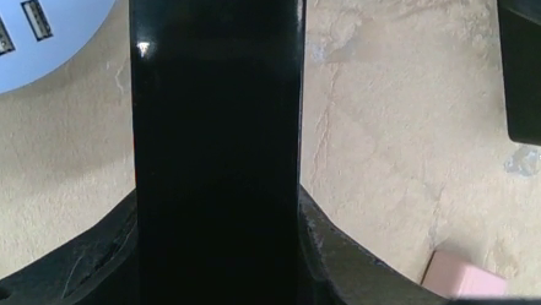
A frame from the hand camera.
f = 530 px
### Give the depth of point (346,41) relative to the camera. Report lengths in millimetres. Leave out the unit.
249

### From the camera's point of view, is point (161,225) or point (406,107) farther away?
point (406,107)

### Compute the depth of point (458,27) in camera coordinates. Report lengths in millimetres. Leave out the unit.
285

### From the camera, how far is point (378,110) (millimetres)? Leave out the unit.
267

### Given point (82,234) and point (399,70), return the one closer to the camera.
point (82,234)

### So how far is point (82,234) from point (458,27) (millimetres)? Leave out the unit.
244

